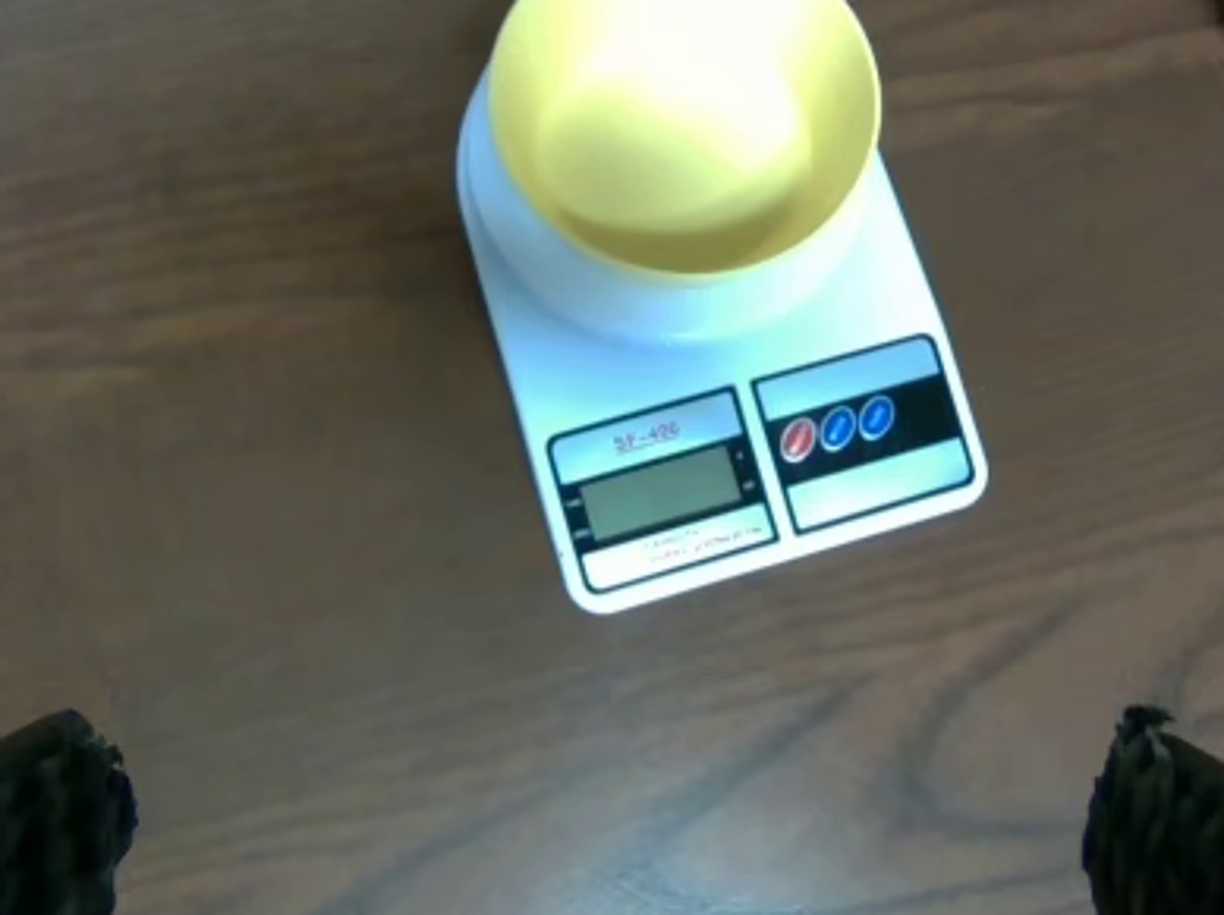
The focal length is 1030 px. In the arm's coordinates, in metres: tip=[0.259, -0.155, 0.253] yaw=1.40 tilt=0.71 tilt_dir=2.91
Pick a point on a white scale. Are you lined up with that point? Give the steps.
White scale: pixel (759, 444)
Where the gripper would land if it went straight down: (575, 720)
Error right in the picture: about 0.061 m
Error up in the picture: about 0.092 m
Picture right, in the arm's axes = (cos(yaw), sin(yaw)) = (cos(1.40), sin(1.40)) = (0.170, 0.985)
Picture up, in the arm's axes = (-sin(yaw), cos(yaw)) = (-0.985, 0.170)
Move = error right * picture right + error up * picture up = 0.061 * (0.170, 0.985) + 0.092 * (-0.985, 0.170) = (-0.080, 0.076) m
Target = tip + move = (0.259, -0.155) + (-0.080, 0.076) = (0.179, -0.079) m
Length of the move = sqrt((-0.080)^2 + 0.076^2) = 0.110 m
Lined up (within 0.02 m)? 0.110 >= 0.02, so no
